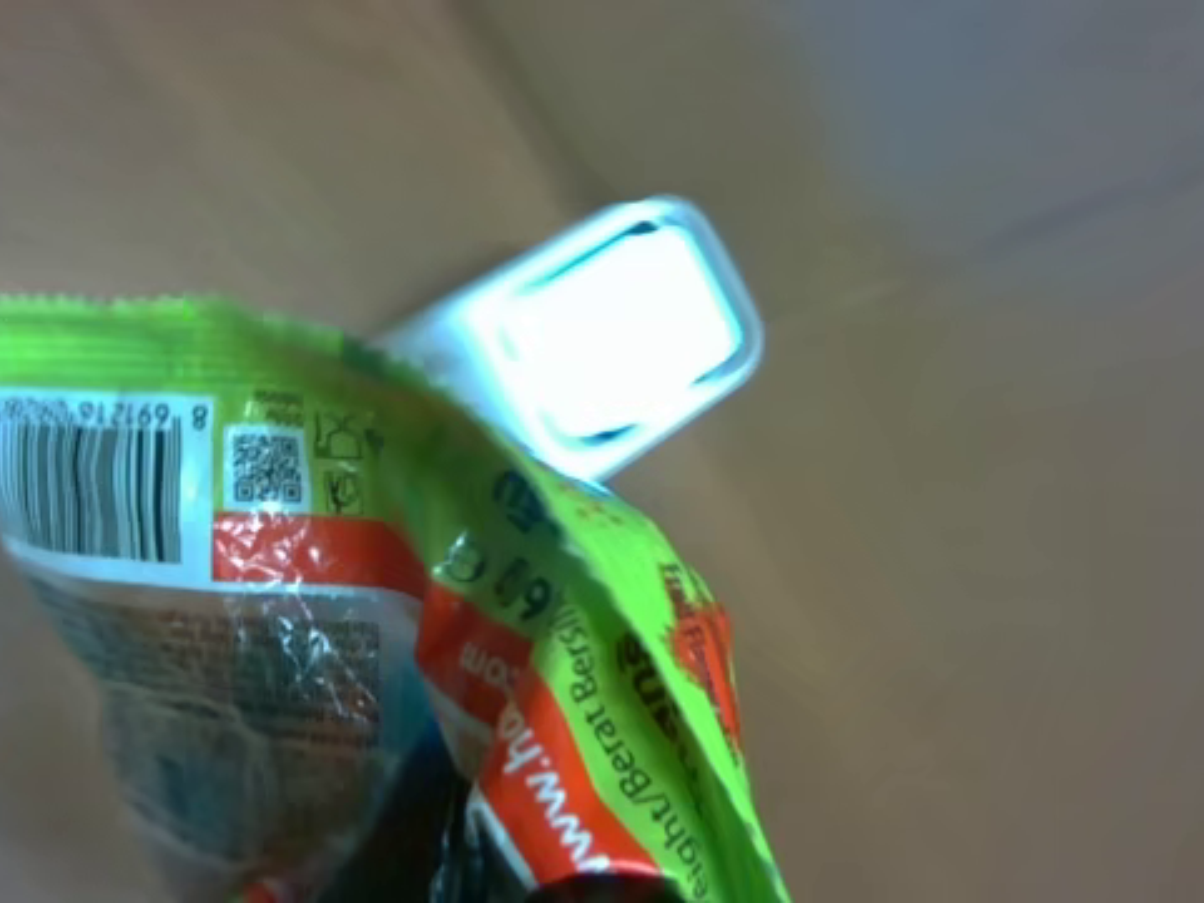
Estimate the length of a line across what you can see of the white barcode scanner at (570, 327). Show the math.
Real size ≈ 9.3 cm
Opposite edges: (526, 254), (646, 451)
Apparent size = sqrt((646 - 526)^2 + (451 - 254)^2) = 231 px
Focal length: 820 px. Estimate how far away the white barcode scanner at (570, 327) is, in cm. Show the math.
Distance from the camera = focal length * real size / apparent size = 820 * 9.3 / 231 = 33.0 cm
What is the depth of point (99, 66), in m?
0.307
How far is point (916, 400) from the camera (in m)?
0.413
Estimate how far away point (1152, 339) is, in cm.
32.6
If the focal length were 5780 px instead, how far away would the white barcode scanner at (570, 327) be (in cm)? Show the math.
Distance from the camera = focal length * real size / apparent size = 5780 * 9.3 / 231 = 232.7 cm
